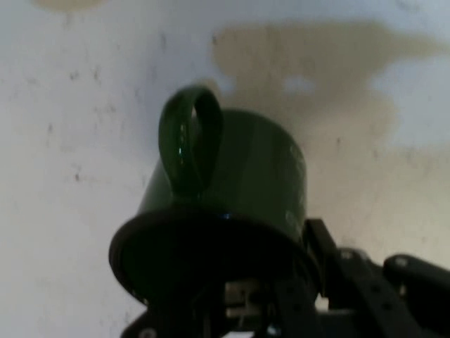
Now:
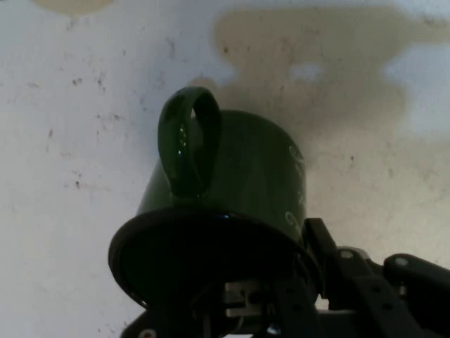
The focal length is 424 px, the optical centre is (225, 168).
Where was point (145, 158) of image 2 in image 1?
[142, 150]
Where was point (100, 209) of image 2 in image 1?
[100, 201]
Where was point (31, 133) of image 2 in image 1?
[31, 128]
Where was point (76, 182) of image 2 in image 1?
[76, 176]
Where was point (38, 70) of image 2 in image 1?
[36, 66]
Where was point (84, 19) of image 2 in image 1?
[80, 15]
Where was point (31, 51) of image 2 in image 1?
[29, 47]
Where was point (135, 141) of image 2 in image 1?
[131, 133]
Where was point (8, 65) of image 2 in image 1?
[7, 61]
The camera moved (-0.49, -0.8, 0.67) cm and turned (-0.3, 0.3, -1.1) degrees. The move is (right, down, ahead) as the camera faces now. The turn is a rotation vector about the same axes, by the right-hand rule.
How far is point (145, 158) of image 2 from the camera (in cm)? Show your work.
In image 1: (142, 150)
Lens distortion: small
With the camera's turn undone = (142, 150) rotated by (0.3, -0.3, 1.1) degrees = (140, 146)
Parallax in y = 146 − 158 = -12 px
Pixels from centre = 146 − 168 = -22 px
Depth = (focal length × move down − pixels from centre × move ahead) / parallax = (424 × (-0.8) − (-22) × 0.67) / (-12) = (-339.2 − (-14.74)) / (-12) = -324.46 / (-12) = 27.0 cm
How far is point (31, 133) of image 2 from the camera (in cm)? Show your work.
In image 1: (31, 128)
Lens distortion: small
With the camera's turn undone = (31, 128) rotated by (0.3, -0.3, 1.1) degrees = (29, 122)
Parallax in y = 122 − 133 = -11 px
Pixels from centre = 122 − 168 = -46 px
Depth = (focal length × move down − pixels from centre × move ahead) / parallax = (424 × (-0.8) − (-46) × 0.67) / (-11) = (-339.2 − (-30.82)) / (-11) = -308.38 / (-11) = 28.0 cm
